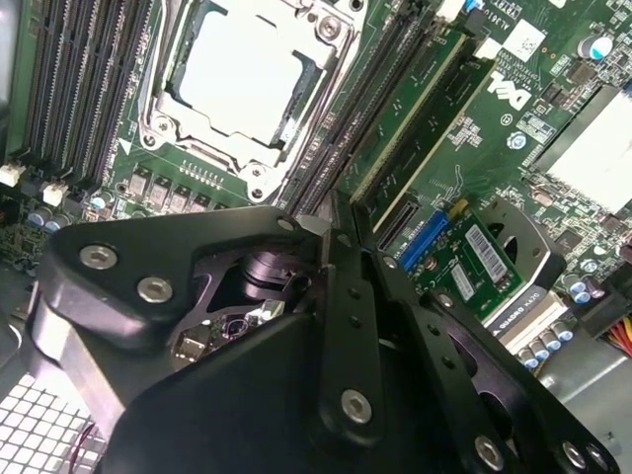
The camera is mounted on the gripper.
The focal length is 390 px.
What's the range from the camera to the point at (29, 119)?
Approximately 177 millimetres.
Camera-to-point at (559, 198) range?
Approximately 193 millimetres.
Depth reading at the point at (224, 272)?
Approximately 104 millimetres.
